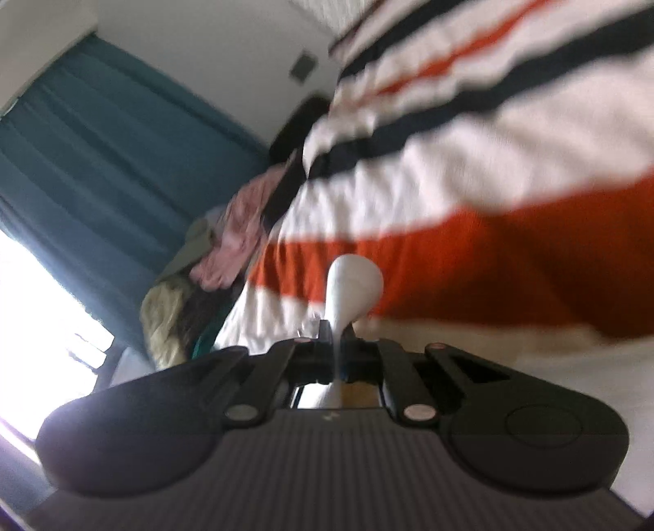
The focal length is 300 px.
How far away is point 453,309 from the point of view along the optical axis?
0.168 m

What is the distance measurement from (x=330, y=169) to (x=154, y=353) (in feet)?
3.800

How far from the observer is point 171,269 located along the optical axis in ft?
4.167

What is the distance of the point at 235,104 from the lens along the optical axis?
1577 millimetres

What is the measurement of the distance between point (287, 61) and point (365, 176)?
46.35 inches

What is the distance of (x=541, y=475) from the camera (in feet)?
0.104

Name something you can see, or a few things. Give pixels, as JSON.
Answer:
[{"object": "white spoon", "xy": [353, 286]}]

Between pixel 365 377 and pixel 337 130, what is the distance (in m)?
0.488

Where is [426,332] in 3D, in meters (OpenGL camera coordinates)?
(0.057, -0.048, -0.177)

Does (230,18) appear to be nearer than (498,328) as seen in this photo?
No

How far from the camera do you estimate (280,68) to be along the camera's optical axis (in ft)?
4.101

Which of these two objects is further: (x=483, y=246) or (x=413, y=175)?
(x=413, y=175)

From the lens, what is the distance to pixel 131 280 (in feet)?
4.123

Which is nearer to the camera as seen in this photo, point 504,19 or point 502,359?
point 502,359

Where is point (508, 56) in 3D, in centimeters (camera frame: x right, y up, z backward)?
(19.8, 22.3, -24.7)

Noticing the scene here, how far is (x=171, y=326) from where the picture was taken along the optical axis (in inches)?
42.32

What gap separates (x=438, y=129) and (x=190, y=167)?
5.206ft

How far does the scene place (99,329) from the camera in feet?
4.192
